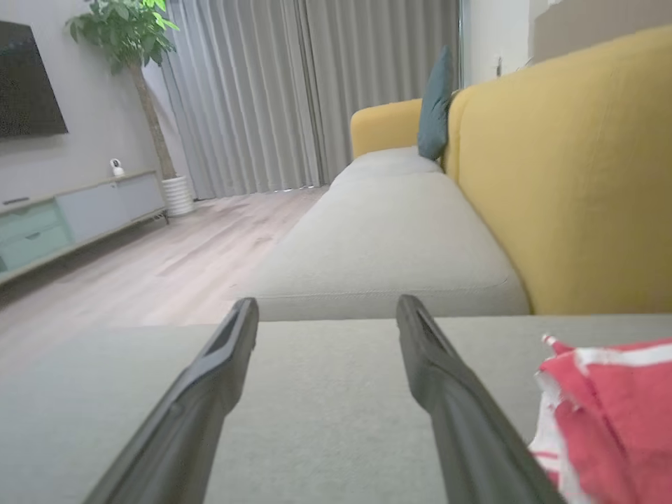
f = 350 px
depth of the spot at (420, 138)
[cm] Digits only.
192.7
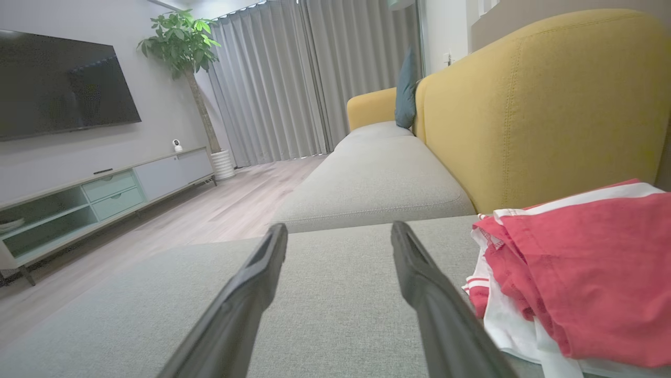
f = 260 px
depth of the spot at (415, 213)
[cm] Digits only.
63.2
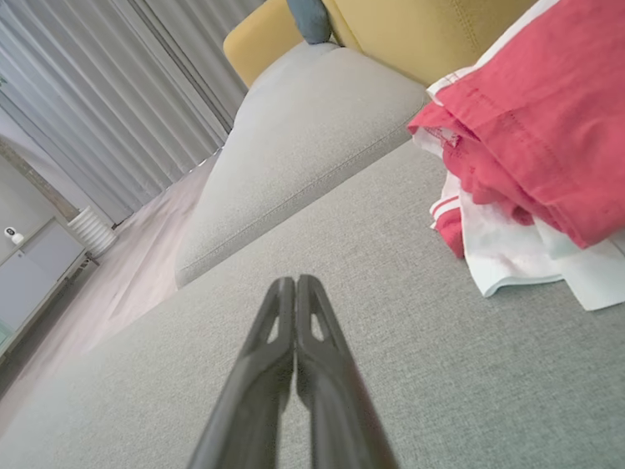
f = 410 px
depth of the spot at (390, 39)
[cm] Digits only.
87.5
